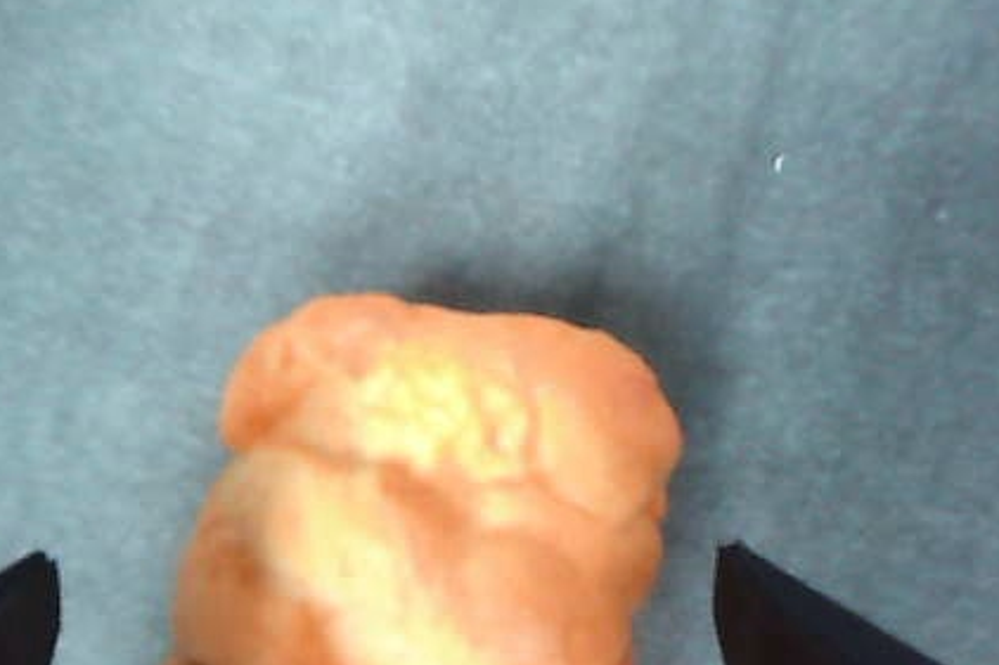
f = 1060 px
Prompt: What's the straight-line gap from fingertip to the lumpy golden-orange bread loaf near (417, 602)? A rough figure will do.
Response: 1cm

